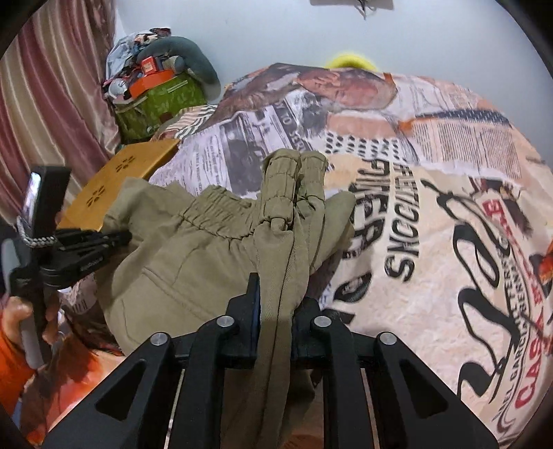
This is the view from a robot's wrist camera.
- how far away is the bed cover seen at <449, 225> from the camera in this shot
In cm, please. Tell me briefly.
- Roughly 12.2 cm.
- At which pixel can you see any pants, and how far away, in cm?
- <194, 263>, 15.2 cm
